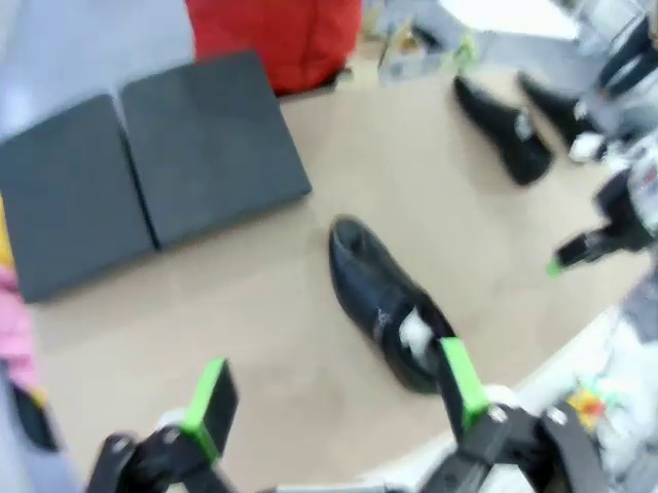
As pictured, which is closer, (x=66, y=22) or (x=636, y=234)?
(x=636, y=234)

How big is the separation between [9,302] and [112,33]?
2.04 meters

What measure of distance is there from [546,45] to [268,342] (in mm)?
3356

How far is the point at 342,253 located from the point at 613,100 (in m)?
3.34

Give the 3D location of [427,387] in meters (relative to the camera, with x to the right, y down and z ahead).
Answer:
(0.118, 0.166, 0.426)

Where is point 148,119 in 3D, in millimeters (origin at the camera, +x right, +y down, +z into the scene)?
(-247, -180, 442)

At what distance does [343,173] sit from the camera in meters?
0.58

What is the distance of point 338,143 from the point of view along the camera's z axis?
0.60 meters

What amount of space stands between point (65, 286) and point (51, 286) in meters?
0.02

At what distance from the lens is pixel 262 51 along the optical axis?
63.8cm

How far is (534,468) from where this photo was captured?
0.265 ft

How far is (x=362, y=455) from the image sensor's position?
1.455ft

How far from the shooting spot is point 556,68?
7.738ft

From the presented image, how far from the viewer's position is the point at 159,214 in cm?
43.7

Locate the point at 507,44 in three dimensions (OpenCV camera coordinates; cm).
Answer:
(134.6, -158.4, 230.9)

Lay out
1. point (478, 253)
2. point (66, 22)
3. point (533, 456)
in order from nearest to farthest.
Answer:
point (533, 456), point (478, 253), point (66, 22)

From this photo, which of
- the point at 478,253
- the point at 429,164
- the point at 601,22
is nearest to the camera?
the point at 478,253

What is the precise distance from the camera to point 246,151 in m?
0.48

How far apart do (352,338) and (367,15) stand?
5.700 feet

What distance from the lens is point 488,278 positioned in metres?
0.56

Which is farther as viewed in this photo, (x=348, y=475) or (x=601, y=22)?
(x=601, y=22)

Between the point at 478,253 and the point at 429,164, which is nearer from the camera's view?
the point at 478,253

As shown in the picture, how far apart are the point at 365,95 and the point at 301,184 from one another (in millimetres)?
277
